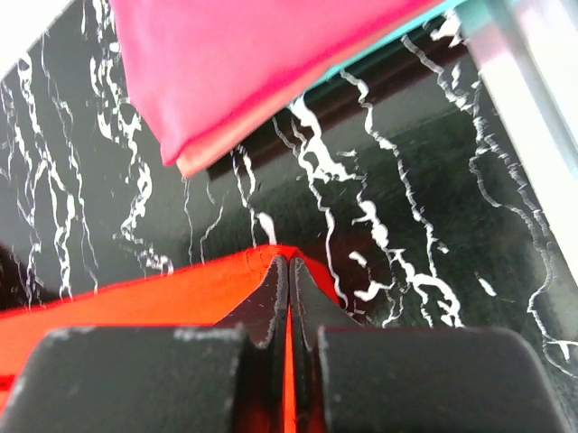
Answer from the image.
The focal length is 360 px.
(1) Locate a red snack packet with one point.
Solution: no red snack packet visible
(2) The red hem at (163, 302) is how far from the camera? Answer in mm. Number only.
Solution: 222
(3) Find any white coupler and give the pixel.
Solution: not in frame
